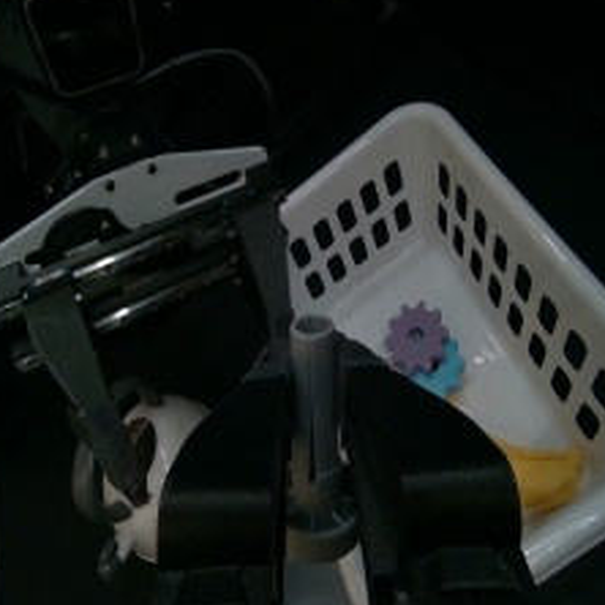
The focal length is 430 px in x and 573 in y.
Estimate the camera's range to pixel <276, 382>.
10.6 centimeters, roughly.
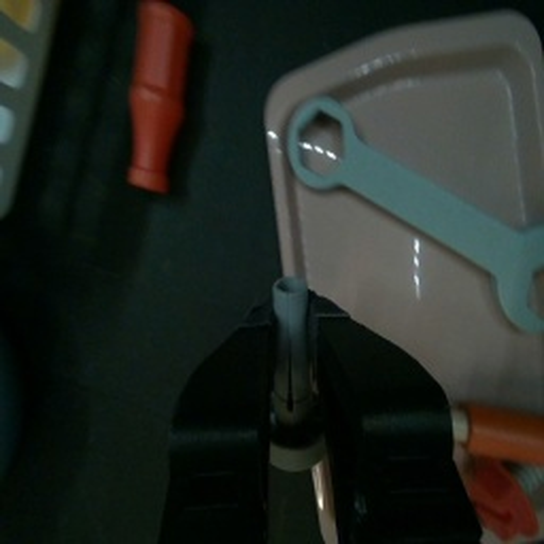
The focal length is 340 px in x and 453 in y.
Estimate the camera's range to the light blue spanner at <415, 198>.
15.9 centimeters, roughly.
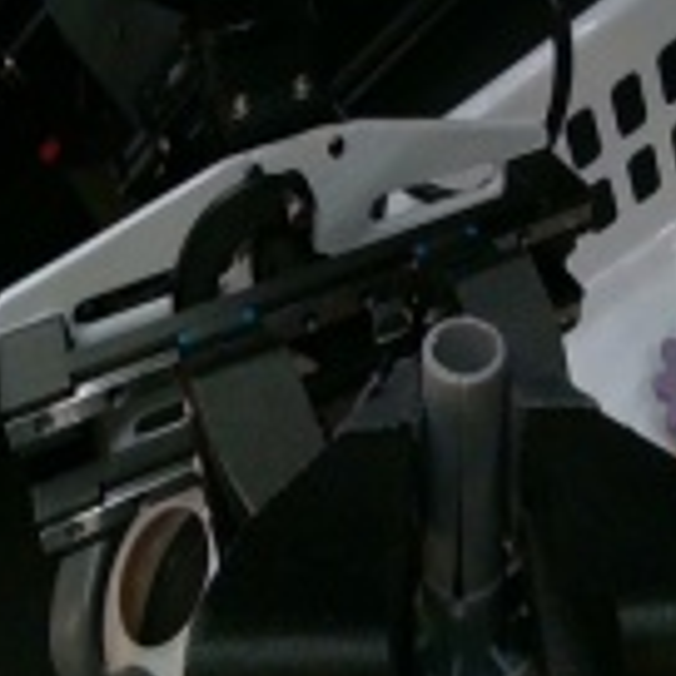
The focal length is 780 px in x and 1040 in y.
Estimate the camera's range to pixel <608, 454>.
9.7 centimeters, roughly.
